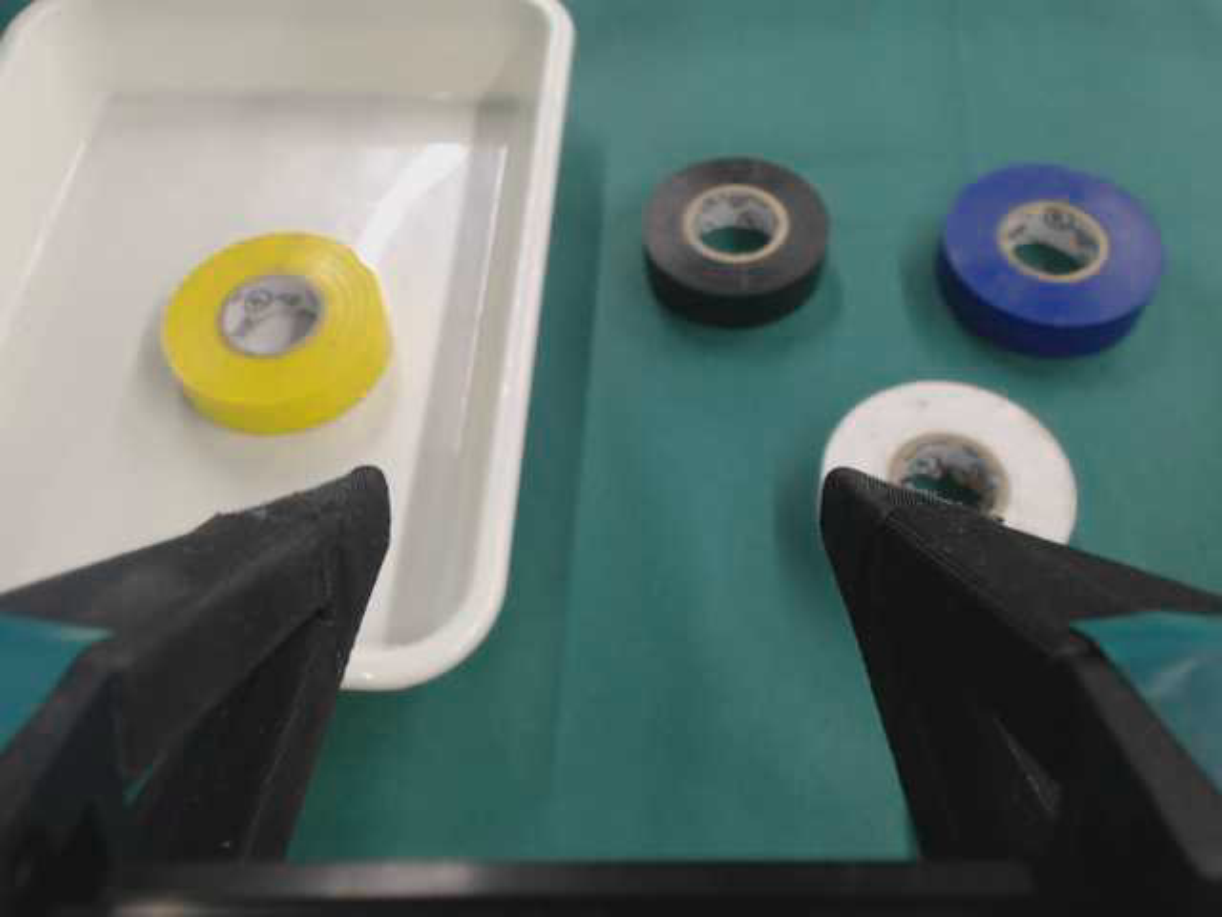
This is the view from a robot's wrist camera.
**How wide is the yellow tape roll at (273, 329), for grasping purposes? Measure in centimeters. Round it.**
Measured across, the yellow tape roll at (273, 329) comes to 7 centimeters.

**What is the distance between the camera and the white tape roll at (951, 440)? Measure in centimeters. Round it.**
The camera is separated from the white tape roll at (951, 440) by 39 centimeters.

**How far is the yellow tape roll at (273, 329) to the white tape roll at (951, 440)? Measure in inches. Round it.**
distance from the yellow tape roll at (273, 329) to the white tape roll at (951, 440) is roughly 9 inches

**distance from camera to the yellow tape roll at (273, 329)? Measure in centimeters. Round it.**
The yellow tape roll at (273, 329) has a depth from the camera of 43 centimeters.

